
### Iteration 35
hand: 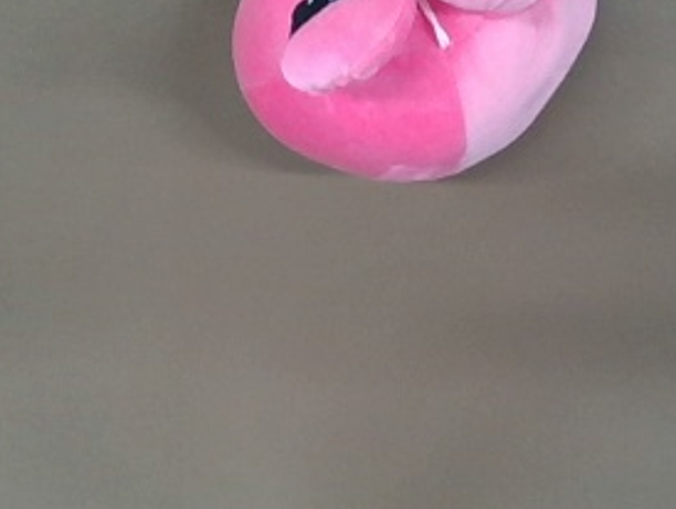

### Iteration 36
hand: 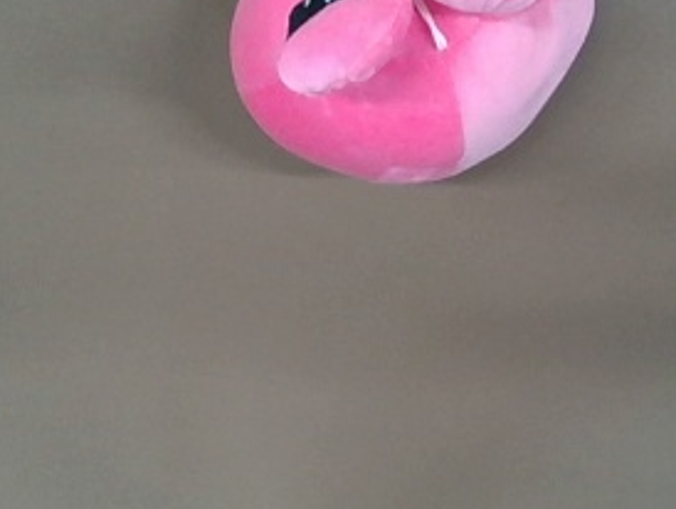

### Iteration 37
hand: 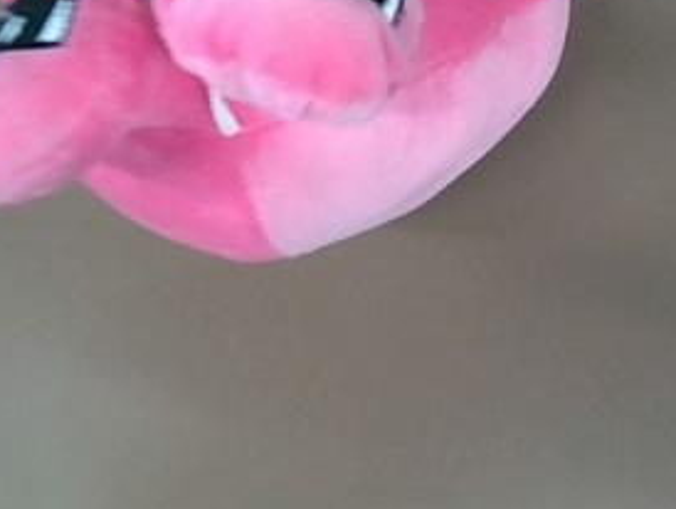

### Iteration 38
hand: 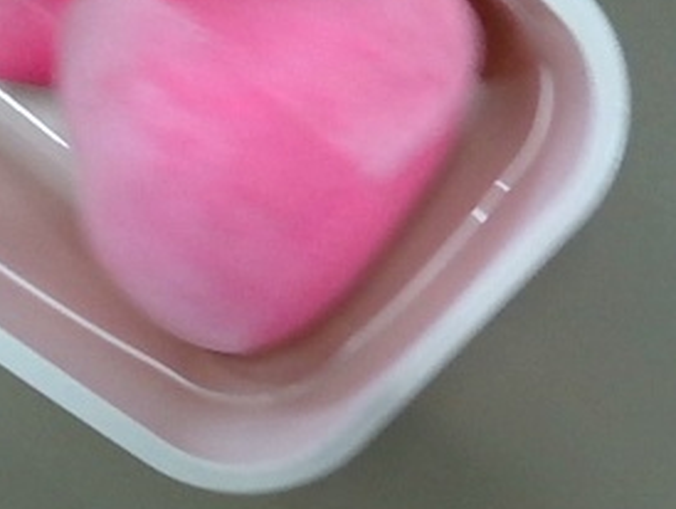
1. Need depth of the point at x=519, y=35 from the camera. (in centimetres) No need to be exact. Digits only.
37
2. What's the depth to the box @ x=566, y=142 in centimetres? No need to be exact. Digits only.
35
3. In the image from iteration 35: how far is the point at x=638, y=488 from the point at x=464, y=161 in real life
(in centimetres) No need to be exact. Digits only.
33
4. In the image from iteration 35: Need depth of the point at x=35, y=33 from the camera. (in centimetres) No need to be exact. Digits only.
56
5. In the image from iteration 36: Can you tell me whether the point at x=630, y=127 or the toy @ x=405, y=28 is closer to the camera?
toy @ x=405, y=28
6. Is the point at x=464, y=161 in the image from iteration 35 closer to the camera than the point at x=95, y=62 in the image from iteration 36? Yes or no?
yes
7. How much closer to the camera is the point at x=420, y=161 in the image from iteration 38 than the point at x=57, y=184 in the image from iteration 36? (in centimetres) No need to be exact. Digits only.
23
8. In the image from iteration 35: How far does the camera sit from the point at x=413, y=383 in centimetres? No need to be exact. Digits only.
64
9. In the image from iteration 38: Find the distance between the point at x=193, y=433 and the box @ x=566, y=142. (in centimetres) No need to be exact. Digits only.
18
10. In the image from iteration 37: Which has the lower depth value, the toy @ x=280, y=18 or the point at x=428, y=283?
toy @ x=280, y=18
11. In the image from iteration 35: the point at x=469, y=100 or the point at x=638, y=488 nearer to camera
point at x=469, y=100
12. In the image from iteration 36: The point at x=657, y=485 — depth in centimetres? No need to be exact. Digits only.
67
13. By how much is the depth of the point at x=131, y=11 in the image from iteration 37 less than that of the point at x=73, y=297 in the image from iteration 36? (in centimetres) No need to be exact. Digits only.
41
